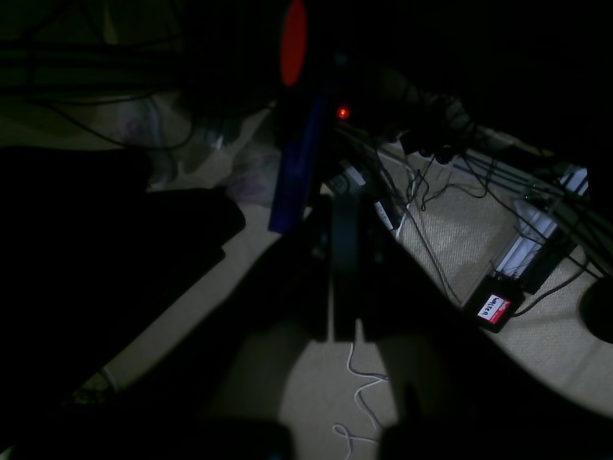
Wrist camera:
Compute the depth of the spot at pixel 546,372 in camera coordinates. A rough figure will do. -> 98 cm or so.
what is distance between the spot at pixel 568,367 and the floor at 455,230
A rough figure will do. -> The distance is about 57 cm.
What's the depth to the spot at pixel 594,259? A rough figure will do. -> Somewhere near 53 cm.
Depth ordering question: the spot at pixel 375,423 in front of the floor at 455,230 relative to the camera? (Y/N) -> N
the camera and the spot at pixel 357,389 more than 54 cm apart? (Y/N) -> Y
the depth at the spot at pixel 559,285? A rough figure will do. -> The camera is 89 cm from the spot at pixel 559,285.
